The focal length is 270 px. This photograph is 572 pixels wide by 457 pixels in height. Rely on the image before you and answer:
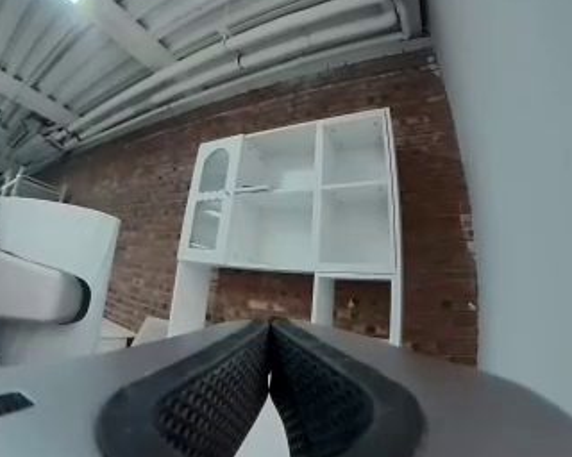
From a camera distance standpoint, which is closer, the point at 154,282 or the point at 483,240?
the point at 483,240

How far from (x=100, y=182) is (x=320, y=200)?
2463mm

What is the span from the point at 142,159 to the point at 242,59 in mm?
1312

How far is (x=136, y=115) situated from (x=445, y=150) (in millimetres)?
2387

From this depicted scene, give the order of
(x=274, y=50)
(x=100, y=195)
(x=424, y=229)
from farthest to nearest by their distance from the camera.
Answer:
(x=100, y=195) → (x=274, y=50) → (x=424, y=229)

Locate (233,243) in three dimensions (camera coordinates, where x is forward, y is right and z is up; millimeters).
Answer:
(1198, -233, -71)

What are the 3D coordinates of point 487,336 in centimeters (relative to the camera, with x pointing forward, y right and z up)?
(83.8, 70.9, -41.2)

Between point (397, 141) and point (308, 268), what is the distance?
2.590 ft

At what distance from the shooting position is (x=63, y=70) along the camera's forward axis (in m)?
1.918

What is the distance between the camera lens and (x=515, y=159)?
53.5cm

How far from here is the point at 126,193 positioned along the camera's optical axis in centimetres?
214.1

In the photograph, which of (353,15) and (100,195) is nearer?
(353,15)

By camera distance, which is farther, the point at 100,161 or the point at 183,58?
the point at 100,161

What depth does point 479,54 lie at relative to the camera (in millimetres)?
603

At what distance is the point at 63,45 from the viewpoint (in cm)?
160.4

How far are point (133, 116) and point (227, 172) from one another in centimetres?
157.7

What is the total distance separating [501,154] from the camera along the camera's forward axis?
62.7 centimetres

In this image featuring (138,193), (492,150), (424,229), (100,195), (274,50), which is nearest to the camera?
(492,150)

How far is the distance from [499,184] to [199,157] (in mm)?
1327

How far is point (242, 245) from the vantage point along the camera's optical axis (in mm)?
1253

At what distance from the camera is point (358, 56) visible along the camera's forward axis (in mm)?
1424

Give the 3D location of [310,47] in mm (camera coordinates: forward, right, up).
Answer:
(1295, 143, 1010)

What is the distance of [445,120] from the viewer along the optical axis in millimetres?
1159
